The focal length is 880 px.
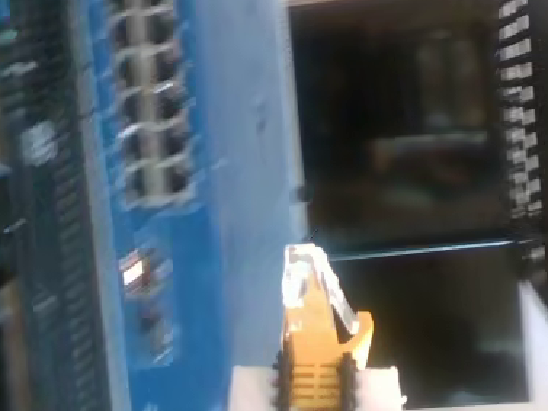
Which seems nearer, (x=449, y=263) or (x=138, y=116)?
(x=138, y=116)

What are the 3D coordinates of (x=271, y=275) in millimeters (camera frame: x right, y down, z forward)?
(-2, 37, 470)

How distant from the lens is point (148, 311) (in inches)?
13.85

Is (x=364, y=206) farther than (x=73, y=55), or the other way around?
(x=364, y=206)

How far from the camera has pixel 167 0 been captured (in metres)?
0.335

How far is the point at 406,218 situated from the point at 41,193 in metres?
0.774

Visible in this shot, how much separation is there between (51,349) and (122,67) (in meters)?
0.111

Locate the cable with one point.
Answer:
(313, 392)

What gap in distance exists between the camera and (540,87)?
0.484 meters

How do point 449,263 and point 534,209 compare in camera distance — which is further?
point 449,263

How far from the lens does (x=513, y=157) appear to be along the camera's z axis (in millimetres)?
627

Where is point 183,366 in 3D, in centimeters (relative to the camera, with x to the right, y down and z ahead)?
(-3.6, 6.4, 35.4)

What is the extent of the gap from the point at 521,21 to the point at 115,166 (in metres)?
0.302

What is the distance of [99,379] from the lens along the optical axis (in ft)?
1.146

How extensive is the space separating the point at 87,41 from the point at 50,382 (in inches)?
5.16

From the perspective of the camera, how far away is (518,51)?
22.08 inches

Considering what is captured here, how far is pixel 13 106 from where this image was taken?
0.335m

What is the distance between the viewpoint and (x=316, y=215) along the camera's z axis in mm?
1079
